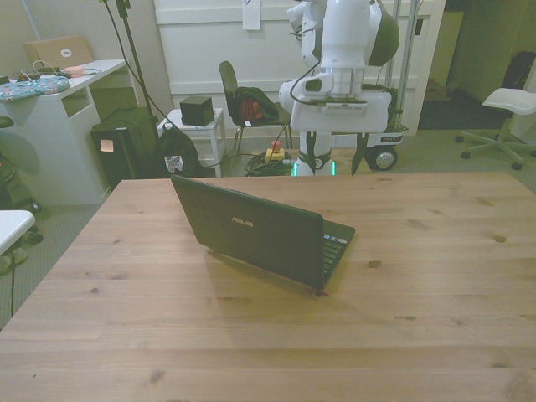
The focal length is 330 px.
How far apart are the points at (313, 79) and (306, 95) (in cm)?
3.2
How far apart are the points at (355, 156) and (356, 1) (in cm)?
28.2
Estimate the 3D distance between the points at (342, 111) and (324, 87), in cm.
6.4
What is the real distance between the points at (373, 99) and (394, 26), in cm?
15.5
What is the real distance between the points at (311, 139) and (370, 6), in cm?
25.5
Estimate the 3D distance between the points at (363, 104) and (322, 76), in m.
0.10
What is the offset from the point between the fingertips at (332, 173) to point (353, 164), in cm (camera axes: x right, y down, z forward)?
4.1, -1.9, -1.5
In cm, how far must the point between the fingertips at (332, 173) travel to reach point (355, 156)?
6.2
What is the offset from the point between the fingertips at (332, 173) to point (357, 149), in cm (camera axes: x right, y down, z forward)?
4.4, -4.8, -3.6
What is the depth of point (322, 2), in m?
0.79
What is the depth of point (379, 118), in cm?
64.8
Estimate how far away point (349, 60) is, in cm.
58.9
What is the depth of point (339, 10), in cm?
56.4
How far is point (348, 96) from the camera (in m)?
0.63
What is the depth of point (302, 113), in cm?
65.4
